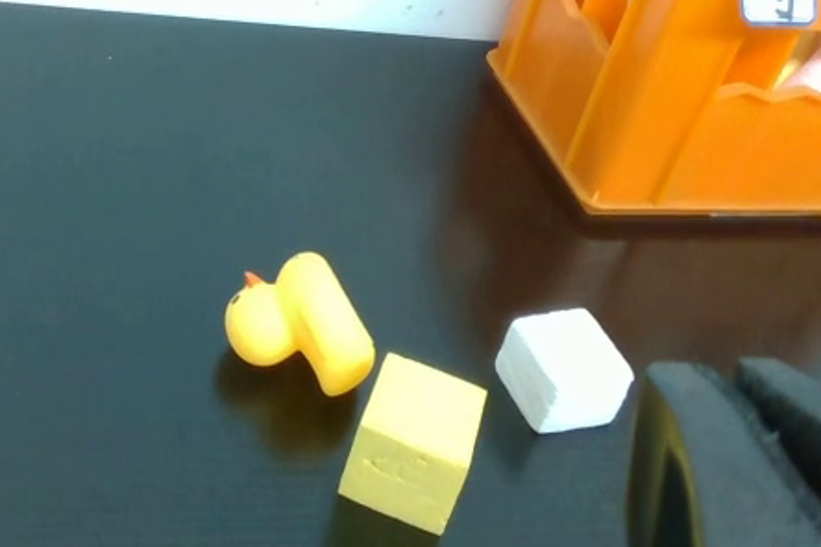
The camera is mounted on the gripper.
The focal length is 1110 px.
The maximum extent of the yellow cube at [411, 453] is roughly two inches.
